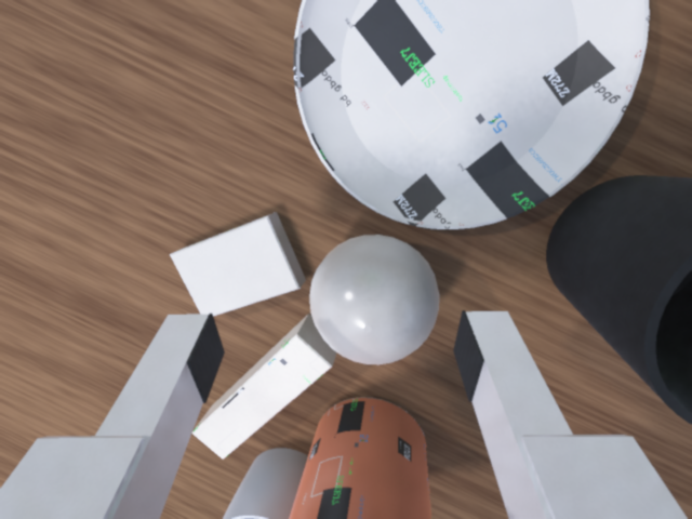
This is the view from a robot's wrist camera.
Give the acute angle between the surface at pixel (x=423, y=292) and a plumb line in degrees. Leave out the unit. 35
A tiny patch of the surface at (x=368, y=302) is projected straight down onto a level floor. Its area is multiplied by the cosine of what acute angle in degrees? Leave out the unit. 23
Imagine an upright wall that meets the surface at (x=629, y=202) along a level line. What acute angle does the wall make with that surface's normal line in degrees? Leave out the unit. 88
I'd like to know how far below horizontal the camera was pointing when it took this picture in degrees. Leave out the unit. 70
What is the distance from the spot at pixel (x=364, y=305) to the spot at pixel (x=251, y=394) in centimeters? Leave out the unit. 9.9
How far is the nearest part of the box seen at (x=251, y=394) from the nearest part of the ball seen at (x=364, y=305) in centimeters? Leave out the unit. 1.5
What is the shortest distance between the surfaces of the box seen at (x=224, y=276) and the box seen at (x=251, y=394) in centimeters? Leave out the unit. 1.9
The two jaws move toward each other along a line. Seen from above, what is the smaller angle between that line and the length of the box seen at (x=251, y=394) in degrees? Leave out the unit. 46
